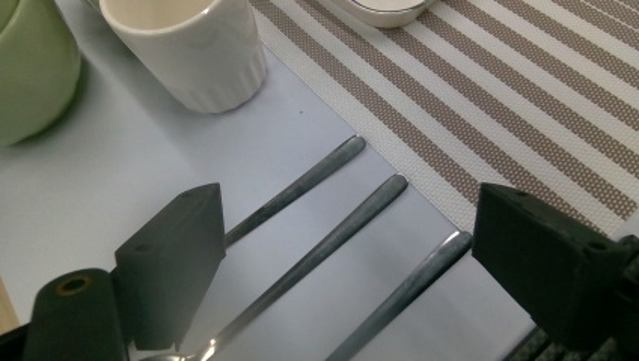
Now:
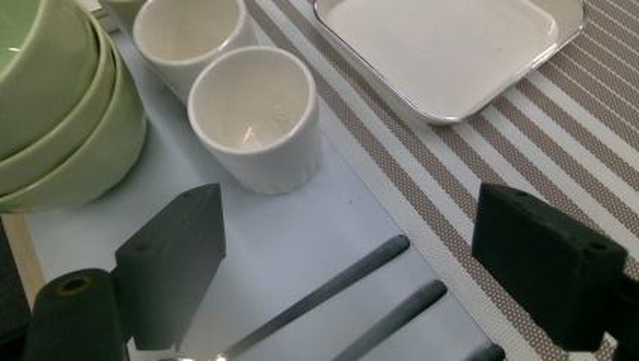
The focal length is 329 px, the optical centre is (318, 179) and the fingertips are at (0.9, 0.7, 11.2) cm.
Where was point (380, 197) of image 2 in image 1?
[333, 104]
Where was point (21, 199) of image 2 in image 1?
out of view
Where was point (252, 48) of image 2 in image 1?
out of view
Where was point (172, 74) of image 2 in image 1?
out of view
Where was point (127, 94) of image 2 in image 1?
[42, 8]
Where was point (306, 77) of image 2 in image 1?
out of view
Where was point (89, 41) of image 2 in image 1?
out of view
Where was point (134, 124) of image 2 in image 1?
[61, 51]
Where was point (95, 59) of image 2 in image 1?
out of view
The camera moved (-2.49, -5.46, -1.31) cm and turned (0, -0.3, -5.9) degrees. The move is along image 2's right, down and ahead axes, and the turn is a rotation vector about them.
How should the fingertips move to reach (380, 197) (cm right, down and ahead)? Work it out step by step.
Match in image 1: (333, 104)
Lens distortion: small
Without the rotation = (333, 104) rotated by (0, 0.3, 5.9) degrees = (342, 106)
Shift in y = 106 - 197 = -91 px
Pixels from centre = 106 - 179 = -73 px
Depth = (focal length * move down - pixels from centre * move ahead) / shift = (329 * (-5.46) - (-73) * (-1.31)) / (-91) = (-1796.34 - 95.63) / (-91) = -1891.97 / (-91) = 20.8 cm
Right of the camera = (x - centre x) * depth / focal length = (380 - 318) * 20.8 / 329 = 3.9 cm
Down from the camera = (y - centre y) * depth / focal length = (197 - 179) * 20.8 / 329 = 1.1 cm
From the fingertips = (right, down, depth) - fingertips = (3.9, 1.1, 20.8) - (0.9, 0.7, 11.2) = (3.0, 0.4, 9.6) cm
Would closing now pinch that exact spot? no
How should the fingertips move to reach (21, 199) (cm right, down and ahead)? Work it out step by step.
Match in image 1: out of view, so can't triangulate
Depth: about 15.6 cm
Right of the camera: about -14.3 cm
Down from the camera: about 1.0 cm
From the fingertips = (right, down, depth) - fingertips = (-14.3, 1.0, 15.6) - (0.9, 0.7, 11.2) = (-15.2, 0.3, 4.4) cm
Would closing now pinch that exact spot? no
